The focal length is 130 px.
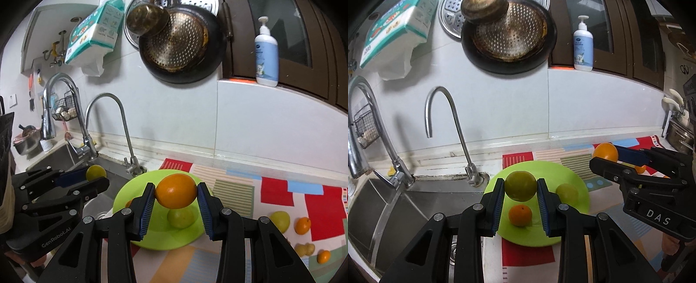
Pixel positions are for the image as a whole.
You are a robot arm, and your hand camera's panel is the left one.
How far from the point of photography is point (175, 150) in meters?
0.415

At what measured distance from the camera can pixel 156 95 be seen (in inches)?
14.25

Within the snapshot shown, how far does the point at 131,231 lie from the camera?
0.211ft

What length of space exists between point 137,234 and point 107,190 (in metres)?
0.358

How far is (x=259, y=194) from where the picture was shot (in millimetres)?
276

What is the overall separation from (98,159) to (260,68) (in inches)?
25.41

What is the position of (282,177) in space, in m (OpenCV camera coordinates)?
(0.303, 0.079, 0.287)

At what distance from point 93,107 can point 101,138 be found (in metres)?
0.155

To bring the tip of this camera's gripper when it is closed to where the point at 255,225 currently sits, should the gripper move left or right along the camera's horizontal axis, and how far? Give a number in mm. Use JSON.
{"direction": "right", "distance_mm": 50}

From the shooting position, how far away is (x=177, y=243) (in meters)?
0.188

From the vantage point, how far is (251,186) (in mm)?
300

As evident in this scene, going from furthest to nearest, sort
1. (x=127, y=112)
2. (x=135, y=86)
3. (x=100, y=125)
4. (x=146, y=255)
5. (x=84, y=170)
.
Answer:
(x=100, y=125), (x=127, y=112), (x=135, y=86), (x=146, y=255), (x=84, y=170)

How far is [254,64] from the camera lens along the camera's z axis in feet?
0.853

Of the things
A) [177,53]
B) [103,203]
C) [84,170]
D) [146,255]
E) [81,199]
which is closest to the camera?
[81,199]

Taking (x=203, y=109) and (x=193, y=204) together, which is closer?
(x=193, y=204)

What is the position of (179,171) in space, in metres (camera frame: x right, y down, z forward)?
(0.009, 0.059, 0.360)

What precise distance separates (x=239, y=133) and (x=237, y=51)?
0.759ft

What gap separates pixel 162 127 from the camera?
0.409 metres

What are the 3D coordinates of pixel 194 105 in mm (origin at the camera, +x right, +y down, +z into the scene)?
(48, -115, 333)

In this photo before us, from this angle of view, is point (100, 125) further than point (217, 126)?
Yes

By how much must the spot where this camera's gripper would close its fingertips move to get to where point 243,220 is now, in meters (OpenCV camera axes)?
(0.044, 0.010, -0.058)

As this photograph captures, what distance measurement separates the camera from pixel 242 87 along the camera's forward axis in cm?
25.8

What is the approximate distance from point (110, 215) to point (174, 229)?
151 mm

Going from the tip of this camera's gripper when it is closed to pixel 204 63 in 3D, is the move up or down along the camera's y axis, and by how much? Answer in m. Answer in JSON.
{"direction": "up", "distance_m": 0.221}

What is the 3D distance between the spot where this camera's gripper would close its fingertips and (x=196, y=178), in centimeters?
20.6

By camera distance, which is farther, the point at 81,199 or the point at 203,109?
the point at 203,109

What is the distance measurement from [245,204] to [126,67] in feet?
1.672
